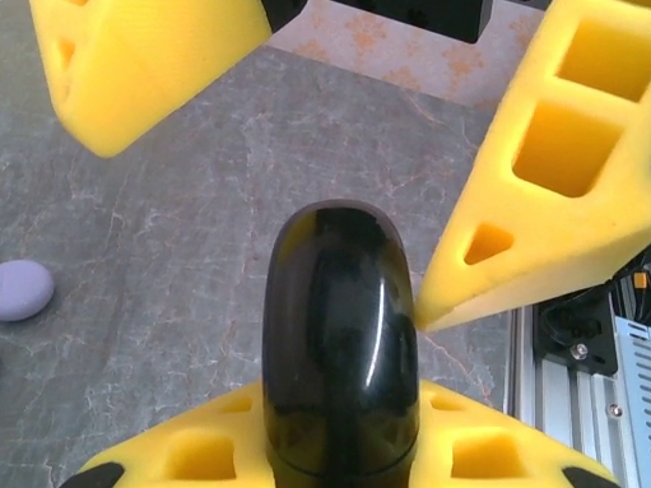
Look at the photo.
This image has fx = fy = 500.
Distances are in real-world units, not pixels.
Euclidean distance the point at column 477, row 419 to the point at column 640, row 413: 41.7 centimetres
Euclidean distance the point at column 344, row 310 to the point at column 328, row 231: 1.3 centimetres
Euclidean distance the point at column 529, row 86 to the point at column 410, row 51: 68.2 centimetres
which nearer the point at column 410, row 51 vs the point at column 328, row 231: the point at column 328, row 231
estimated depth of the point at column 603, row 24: 6.0 centimetres
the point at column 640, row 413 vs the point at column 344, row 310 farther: the point at column 640, row 413
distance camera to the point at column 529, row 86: 6.2 centimetres
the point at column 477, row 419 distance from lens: 7.3 centimetres
